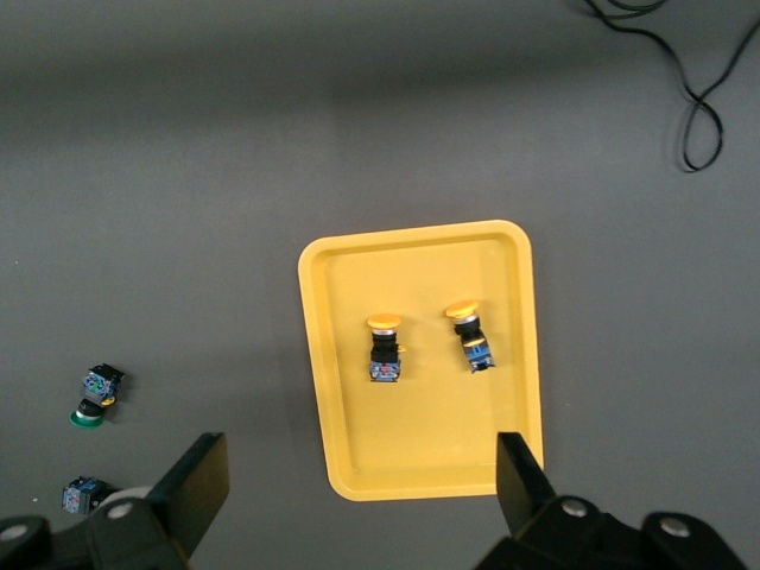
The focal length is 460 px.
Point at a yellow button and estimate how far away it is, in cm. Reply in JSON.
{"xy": [460, 309], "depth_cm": 52.8}
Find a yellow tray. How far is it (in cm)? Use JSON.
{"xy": [412, 438], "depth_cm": 59.2}
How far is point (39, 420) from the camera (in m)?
0.636
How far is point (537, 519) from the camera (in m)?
0.102
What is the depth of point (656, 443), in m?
0.563
